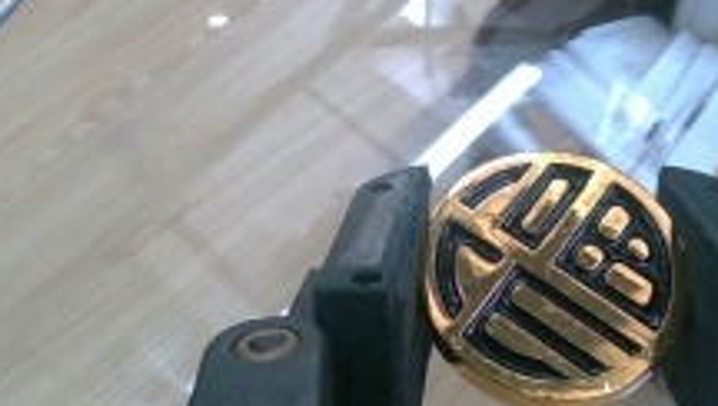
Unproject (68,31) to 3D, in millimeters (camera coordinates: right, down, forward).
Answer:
(-115, -69, 313)

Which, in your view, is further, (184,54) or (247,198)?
(184,54)

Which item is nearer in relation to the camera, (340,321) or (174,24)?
(340,321)

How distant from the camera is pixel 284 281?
0.786ft

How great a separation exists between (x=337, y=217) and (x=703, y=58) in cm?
13.8

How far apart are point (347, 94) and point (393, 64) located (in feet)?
0.075

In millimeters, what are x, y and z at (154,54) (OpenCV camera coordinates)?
(-79, -58, 301)

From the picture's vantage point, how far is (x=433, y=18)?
0.297 meters

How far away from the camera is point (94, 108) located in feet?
0.948

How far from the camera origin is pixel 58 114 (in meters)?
0.289

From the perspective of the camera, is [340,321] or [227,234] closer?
[340,321]

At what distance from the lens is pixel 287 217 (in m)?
0.253

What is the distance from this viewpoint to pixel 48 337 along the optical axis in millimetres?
239

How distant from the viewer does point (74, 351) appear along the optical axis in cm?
23.5

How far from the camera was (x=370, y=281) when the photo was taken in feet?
0.259

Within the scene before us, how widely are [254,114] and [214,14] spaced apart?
5.8 centimetres
